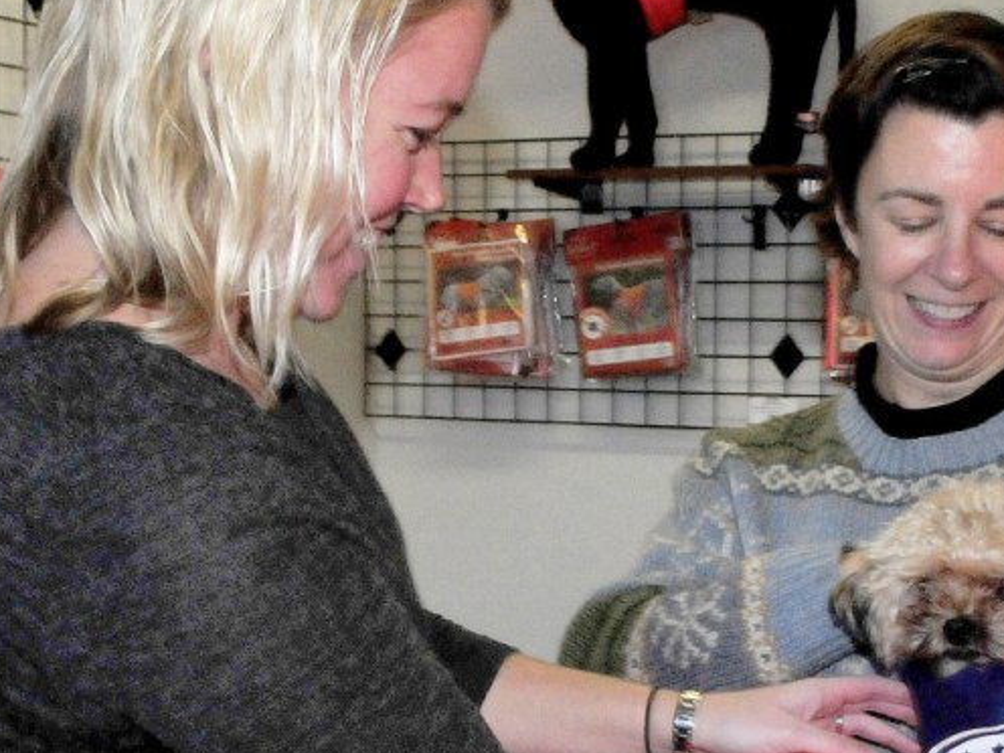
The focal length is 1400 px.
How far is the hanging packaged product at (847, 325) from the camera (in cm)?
326.8
